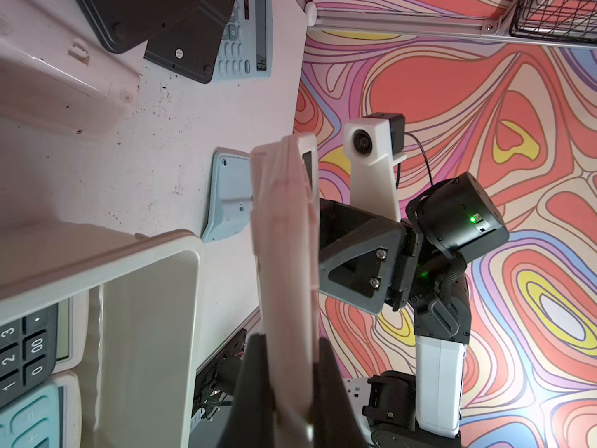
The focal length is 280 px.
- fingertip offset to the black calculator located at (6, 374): 224mm to the left, 112mm down, 64mm forward.
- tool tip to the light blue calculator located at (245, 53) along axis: 419mm.
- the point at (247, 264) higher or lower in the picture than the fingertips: Higher.
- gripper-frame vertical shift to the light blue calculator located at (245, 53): 80mm up.
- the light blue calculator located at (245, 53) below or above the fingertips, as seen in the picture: Above.
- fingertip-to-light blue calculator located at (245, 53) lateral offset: 104mm to the left.
